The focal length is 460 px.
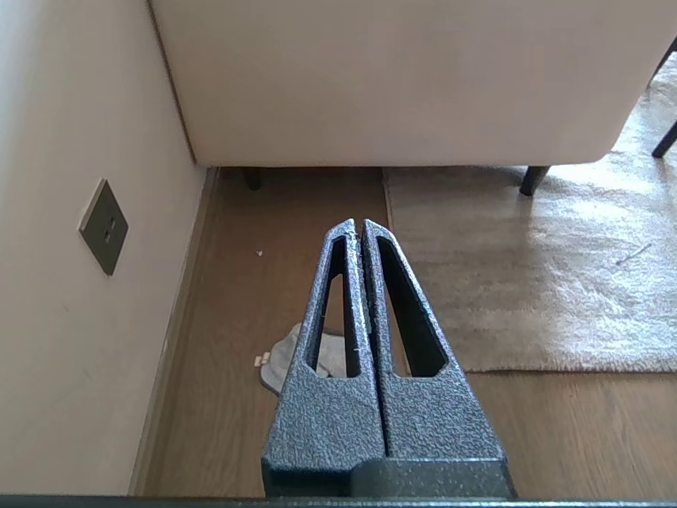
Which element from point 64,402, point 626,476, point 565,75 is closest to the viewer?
point 64,402

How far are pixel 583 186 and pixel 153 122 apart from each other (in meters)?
0.968

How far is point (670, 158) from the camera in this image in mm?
1201

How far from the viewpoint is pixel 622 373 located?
2.711ft

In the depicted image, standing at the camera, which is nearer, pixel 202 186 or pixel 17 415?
pixel 17 415

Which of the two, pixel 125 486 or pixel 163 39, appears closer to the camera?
pixel 125 486

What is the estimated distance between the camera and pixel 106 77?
542 mm

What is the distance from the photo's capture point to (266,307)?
0.892 m

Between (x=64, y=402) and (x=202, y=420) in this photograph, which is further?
(x=202, y=420)

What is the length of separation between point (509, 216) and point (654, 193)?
0.372m

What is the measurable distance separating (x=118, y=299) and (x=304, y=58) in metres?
0.476

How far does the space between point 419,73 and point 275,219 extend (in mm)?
438

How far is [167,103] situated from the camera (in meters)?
0.770

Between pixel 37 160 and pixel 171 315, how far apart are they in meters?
0.421

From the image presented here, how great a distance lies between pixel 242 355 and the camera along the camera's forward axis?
0.826 m

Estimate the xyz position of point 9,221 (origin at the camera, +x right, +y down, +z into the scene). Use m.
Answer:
(-0.272, -0.026, 0.368)

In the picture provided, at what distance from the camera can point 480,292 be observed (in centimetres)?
91.8

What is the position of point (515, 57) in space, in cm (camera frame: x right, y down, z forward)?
(28.9, -32.3, 77.5)

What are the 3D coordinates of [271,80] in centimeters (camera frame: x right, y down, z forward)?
(-11.6, -29.5, 78.5)

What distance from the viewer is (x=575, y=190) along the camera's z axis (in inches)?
43.85

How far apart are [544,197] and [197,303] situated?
0.814 m

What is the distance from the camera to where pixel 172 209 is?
2.594 feet

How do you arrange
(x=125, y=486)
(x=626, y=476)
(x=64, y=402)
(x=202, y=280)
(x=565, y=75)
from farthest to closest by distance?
(x=202, y=280) > (x=565, y=75) > (x=626, y=476) > (x=125, y=486) > (x=64, y=402)
